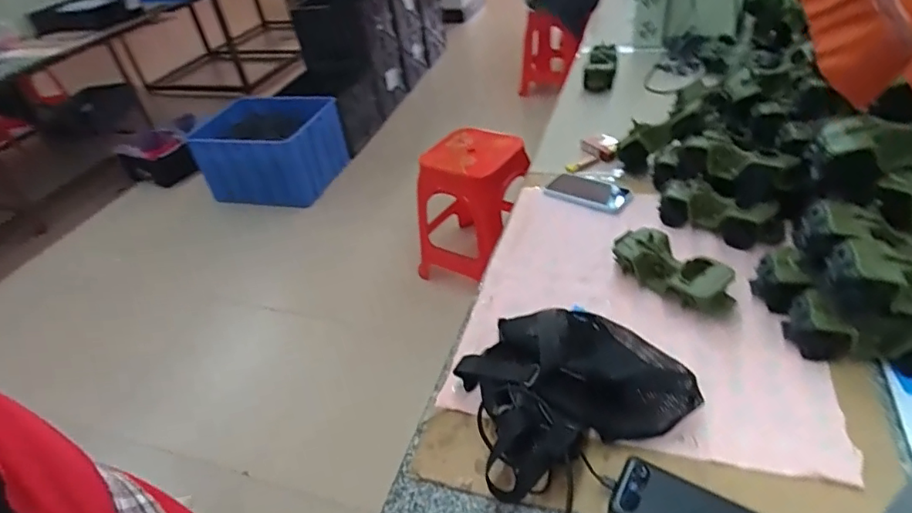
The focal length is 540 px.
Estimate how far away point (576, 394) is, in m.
0.62
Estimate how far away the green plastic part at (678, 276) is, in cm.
81.3
